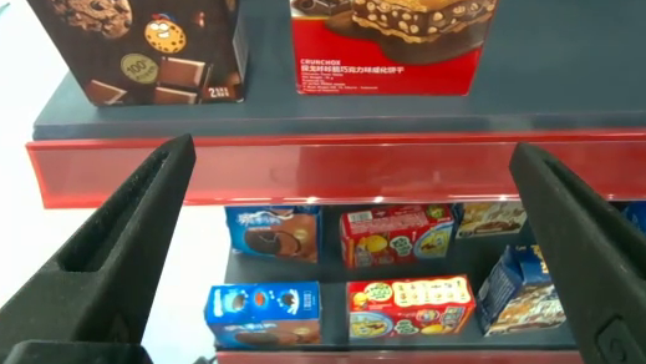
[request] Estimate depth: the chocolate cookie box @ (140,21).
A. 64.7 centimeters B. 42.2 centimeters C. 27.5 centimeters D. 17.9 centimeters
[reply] D. 17.9 centimeters
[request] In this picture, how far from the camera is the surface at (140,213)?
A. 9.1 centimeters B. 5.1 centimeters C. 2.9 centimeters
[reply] A. 9.1 centimeters
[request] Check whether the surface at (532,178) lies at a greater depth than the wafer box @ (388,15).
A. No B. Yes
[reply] A. No
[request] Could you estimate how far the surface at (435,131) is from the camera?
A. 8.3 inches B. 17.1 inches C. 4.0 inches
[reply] A. 8.3 inches
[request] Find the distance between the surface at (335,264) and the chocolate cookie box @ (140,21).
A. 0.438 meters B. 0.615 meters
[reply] A. 0.438 meters
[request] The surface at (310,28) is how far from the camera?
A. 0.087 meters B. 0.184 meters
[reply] B. 0.184 meters
